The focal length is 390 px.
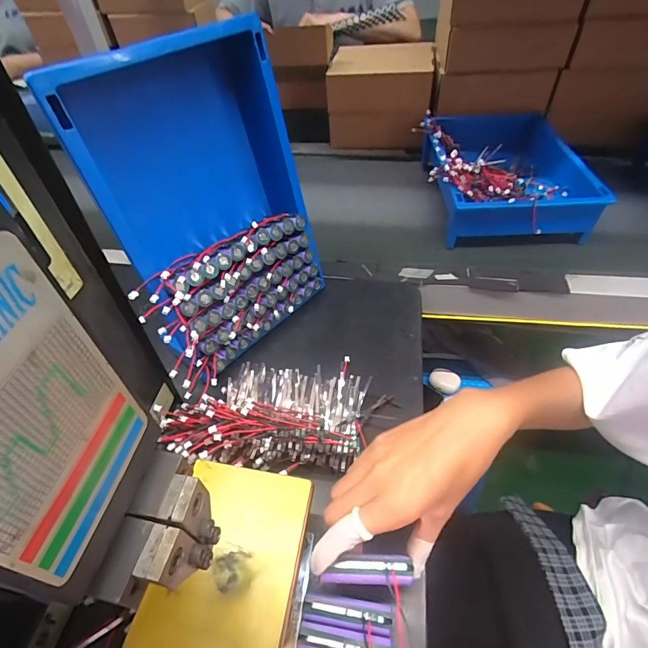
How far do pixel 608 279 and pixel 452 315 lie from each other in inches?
8.44

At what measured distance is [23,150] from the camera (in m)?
0.230

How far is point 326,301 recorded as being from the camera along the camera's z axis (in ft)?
1.790

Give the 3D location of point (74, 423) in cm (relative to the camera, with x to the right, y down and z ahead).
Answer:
(-8.1, 3.3, 12.8)

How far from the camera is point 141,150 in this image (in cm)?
39.5

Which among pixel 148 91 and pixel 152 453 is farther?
pixel 148 91

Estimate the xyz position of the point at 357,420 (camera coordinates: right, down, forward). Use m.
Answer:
(0.034, 0.096, 0.391)

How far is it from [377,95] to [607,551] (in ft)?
2.815

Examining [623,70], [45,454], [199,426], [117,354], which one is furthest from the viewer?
[623,70]

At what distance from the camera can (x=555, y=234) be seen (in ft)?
1.963

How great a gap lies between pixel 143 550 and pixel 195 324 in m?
0.265

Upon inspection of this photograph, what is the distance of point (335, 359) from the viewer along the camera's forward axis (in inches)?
18.54

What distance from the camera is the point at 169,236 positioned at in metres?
0.435

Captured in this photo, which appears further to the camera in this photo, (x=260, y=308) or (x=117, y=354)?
(x=260, y=308)

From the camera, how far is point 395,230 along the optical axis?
677 mm

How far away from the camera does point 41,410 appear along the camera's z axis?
11.5 cm

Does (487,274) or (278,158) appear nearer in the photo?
(278,158)

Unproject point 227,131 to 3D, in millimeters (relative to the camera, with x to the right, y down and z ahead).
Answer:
(-105, -211, 431)

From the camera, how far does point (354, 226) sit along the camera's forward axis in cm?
68.4

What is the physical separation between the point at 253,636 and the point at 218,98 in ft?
1.503

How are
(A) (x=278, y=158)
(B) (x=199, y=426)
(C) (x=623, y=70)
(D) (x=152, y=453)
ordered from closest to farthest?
(D) (x=152, y=453)
(B) (x=199, y=426)
(A) (x=278, y=158)
(C) (x=623, y=70)

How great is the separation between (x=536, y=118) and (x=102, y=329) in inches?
32.09

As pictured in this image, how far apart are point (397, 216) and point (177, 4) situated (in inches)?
26.20
